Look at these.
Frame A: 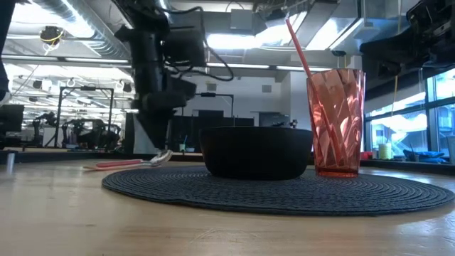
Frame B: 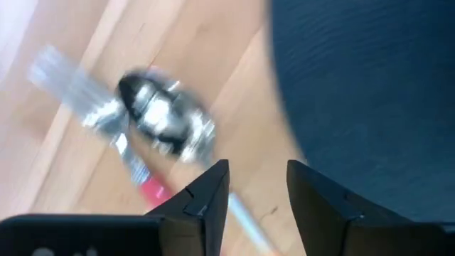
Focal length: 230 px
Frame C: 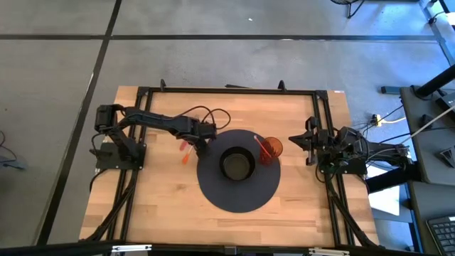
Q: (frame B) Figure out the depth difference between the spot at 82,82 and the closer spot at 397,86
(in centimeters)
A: approximately 2.7 cm
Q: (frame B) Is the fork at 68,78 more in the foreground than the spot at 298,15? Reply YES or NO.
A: NO
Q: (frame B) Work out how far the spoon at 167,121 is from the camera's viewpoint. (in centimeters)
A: approximately 14.6 cm
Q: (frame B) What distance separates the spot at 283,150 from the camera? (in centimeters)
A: approximately 14.3 cm
